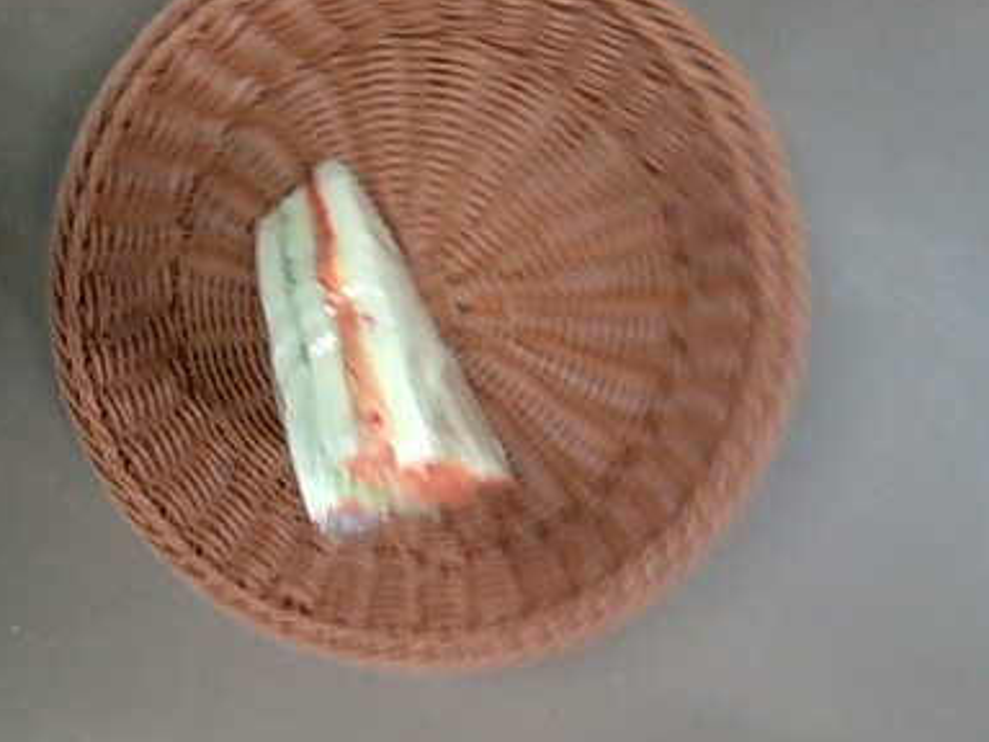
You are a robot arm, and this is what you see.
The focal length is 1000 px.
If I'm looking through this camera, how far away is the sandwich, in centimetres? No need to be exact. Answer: 34 cm
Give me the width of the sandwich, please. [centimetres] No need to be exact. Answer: 7 cm
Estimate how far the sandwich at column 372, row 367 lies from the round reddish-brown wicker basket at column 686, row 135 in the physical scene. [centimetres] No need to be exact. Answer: 15 cm
